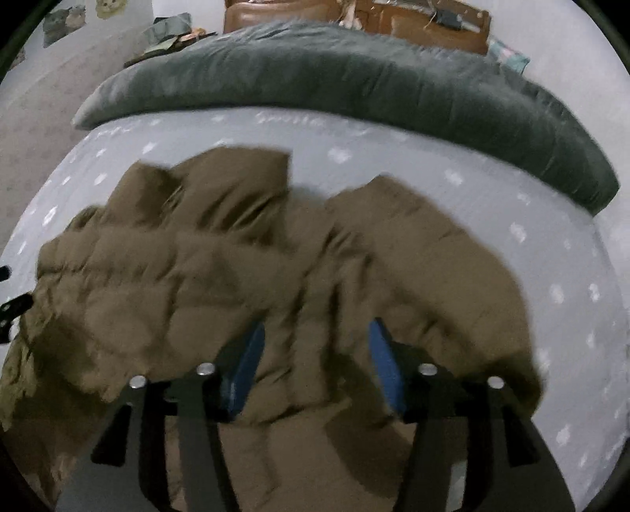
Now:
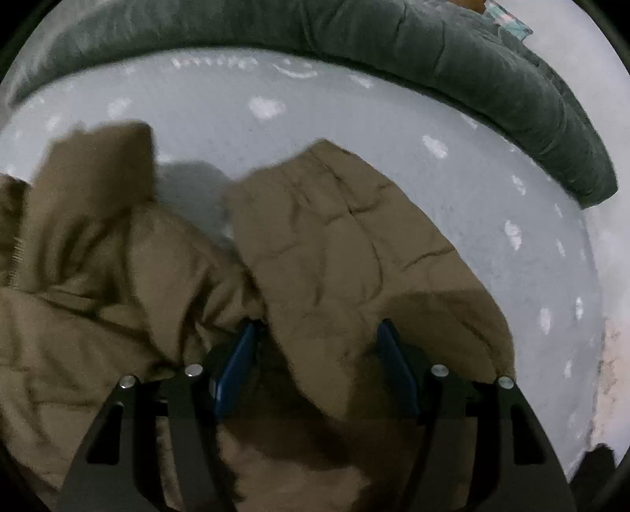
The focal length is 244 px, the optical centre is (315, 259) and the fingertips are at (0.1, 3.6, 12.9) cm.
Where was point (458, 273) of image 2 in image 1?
[469, 254]
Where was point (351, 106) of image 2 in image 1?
[394, 153]
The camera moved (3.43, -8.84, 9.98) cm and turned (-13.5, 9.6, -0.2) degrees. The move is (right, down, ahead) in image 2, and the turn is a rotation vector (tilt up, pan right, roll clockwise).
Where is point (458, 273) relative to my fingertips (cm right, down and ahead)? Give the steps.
Same point in image 1: (469, 254)
Lens distortion: too large to triangulate
Estimated depth ≈ 14.9 cm
Right of the camera ≈ 9.9 cm
Down from the camera ≈ 1.0 cm
Offset = (right, down, depth) − fingertips = (9.9, 1.0, 14.9) − (0.1, 3.6, 12.9) = (9.8, -2.6, 2.0) cm
Between the fingers? no
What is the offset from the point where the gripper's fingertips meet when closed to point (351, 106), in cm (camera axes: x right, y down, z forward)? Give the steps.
Same point in image 1: (394, 153)
Lens distortion: too large to triangulate
Estimated depth ≈ 25.1 cm
Right of the camera ≈ 4.3 cm
Down from the camera ≈ -18.6 cm
Offset = (right, down, depth) − fingertips = (4.3, -18.6, 25.1) − (0.1, 3.6, 12.9) = (4.2, -22.2, 12.2) cm
Between the fingers? no
